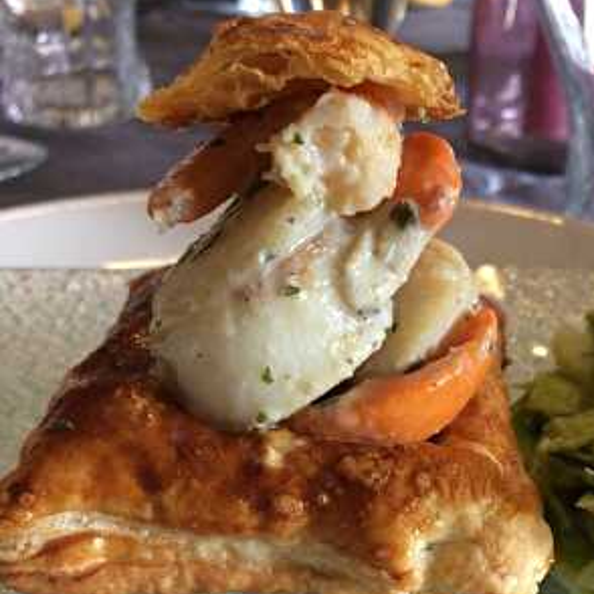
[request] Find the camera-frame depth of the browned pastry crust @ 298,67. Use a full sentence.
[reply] The browned pastry crust @ 298,67 appears at a camera distance of 13 in.
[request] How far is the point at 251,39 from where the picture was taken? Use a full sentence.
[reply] The range from the camera to the point at 251,39 is 13 in.
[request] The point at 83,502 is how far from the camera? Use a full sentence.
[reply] Measured from the camera, the point at 83,502 is 13 in away.
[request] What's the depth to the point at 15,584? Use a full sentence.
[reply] The camera is separated from the point at 15,584 by 13 in.
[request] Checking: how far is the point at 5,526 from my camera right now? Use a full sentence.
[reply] The z-distance from the camera to the point at 5,526 is 13 in.
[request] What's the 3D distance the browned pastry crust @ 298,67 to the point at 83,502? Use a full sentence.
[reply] The vector from the browned pastry crust @ 298,67 to the point at 83,502 has a length of 3 in.
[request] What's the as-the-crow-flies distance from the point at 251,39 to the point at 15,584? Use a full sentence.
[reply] The vector from the point at 251,39 to the point at 15,584 has a length of 4 in.
